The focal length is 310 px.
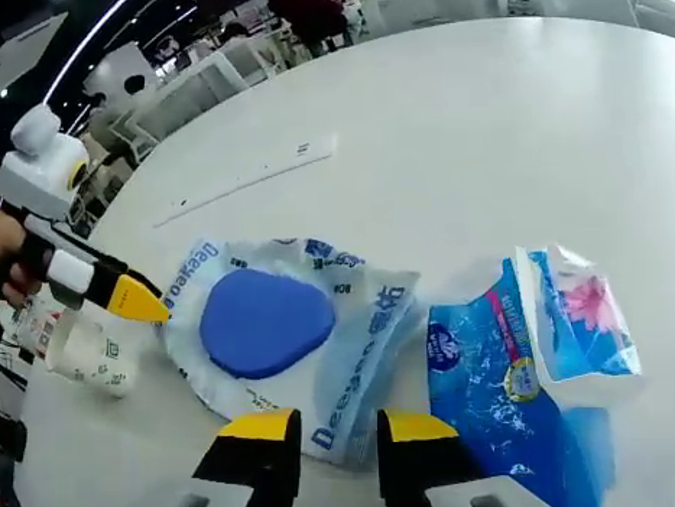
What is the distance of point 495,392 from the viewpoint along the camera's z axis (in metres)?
0.111

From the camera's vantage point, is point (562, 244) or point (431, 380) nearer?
point (431, 380)

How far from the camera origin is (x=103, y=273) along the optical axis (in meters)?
0.162

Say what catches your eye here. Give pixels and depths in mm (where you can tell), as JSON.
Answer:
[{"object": "blue tissue pack", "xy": [538, 370]}, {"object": "paper cup", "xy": [90, 357], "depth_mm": 189}]

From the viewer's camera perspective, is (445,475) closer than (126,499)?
Yes

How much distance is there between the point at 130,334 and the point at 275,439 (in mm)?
311

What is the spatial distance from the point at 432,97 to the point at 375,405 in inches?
14.59

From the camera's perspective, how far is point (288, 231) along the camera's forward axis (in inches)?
11.13

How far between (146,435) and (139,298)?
0.132 m

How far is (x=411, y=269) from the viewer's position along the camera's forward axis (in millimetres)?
205

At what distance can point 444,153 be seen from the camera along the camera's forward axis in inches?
10.64

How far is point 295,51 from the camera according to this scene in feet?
8.455

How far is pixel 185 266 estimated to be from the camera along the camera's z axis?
0.258 m

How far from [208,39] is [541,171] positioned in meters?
3.727

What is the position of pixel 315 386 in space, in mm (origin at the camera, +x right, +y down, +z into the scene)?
(-12, 76, 163)

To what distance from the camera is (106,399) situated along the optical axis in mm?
244

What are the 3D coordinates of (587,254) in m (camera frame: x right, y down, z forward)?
(0.167, -0.003, 0.154)

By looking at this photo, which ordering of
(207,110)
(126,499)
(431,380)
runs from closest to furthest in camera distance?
(431,380), (126,499), (207,110)
